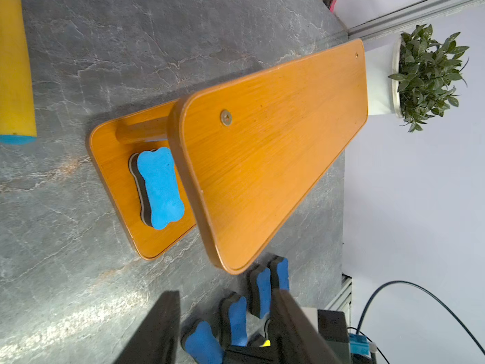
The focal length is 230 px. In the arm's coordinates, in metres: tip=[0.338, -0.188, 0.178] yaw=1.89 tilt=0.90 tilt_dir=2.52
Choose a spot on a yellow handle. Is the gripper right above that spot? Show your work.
Yellow handle: pixel (9, 65)
Spot straight below the gripper: (93, 233)
Offset right in the picture ≈ -0.058 m
Offset up in the picture ≈ 0.116 m
Picture right, in the arm's axes = (cos(yaw), sin(yaw)) = (cos(1.89), sin(1.89)) = (-0.314, 0.949)
Picture up, in the arm's axes = (-sin(yaw), cos(yaw)) = (-0.949, -0.314)
Move = offset right × picture right + offset up × picture up = -0.058 × (-0.314, 0.949) + 0.116 × (-0.949, -0.314) = (-0.092, -0.091) m
Goal = tip + move = (0.338, -0.188) + (-0.092, -0.091) = (0.246, -0.279) m
Distance to move = √((-0.092)² + (-0.091)²) = 0.129 m
Lined up (within 0.02 m)? 0.129 ≥ 0.02, so no
